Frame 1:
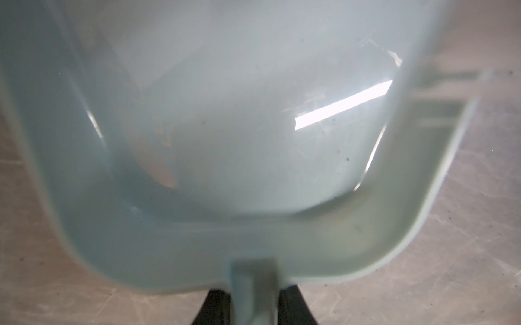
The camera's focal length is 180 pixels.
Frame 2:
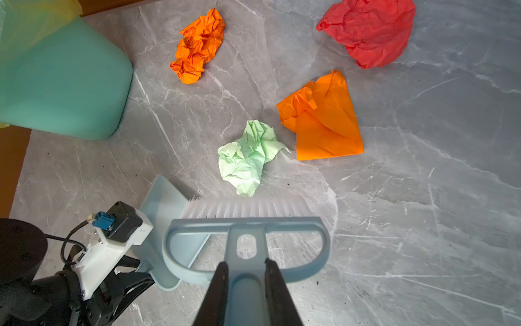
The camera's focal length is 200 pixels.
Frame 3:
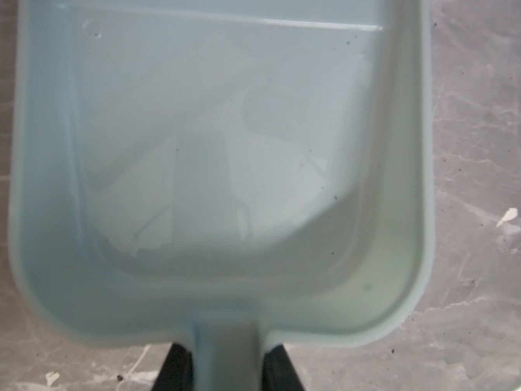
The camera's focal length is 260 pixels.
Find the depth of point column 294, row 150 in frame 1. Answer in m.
It's 0.079 m away.
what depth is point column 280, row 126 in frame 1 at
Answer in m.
Approximately 0.075 m.
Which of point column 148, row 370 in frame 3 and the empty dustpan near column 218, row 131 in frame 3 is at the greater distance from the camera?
My answer is point column 148, row 370 in frame 3.
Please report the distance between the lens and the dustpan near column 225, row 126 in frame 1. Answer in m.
Estimated at 0.072 m.
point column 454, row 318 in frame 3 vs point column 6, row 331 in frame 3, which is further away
Point column 454, row 318 in frame 3, it's more distant.
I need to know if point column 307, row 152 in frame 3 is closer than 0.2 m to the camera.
yes
